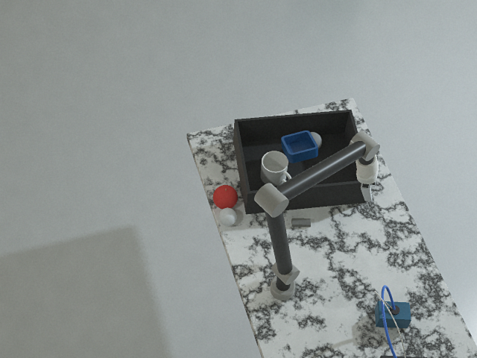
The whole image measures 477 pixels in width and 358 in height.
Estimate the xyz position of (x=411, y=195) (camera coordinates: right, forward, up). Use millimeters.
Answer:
(753, 3632, -73)

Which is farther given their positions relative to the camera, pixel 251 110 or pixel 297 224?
pixel 251 110

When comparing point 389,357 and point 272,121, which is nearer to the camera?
point 389,357

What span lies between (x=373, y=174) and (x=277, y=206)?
0.492 m

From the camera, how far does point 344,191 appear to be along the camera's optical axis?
2.669 meters

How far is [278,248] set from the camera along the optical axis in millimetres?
2235

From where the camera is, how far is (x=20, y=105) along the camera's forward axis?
150.93 inches

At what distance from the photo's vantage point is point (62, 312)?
10.662ft

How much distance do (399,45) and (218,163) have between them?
1.712 meters

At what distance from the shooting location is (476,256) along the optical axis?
3.468 metres

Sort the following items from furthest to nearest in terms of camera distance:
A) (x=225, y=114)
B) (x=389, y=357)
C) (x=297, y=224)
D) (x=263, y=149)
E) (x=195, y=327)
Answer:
(x=225, y=114) → (x=195, y=327) → (x=263, y=149) → (x=297, y=224) → (x=389, y=357)

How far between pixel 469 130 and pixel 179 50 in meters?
1.431

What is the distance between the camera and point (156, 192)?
11.770 ft

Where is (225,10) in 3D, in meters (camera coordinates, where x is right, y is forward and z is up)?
(-0.067, 4.242, 0.857)

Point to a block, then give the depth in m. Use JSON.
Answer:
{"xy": [301, 222], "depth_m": 2.673}

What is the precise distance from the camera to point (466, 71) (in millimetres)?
4069

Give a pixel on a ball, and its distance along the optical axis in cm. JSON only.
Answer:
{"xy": [227, 216], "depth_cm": 262.7}

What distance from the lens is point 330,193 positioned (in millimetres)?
2668

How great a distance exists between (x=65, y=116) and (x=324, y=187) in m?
1.615
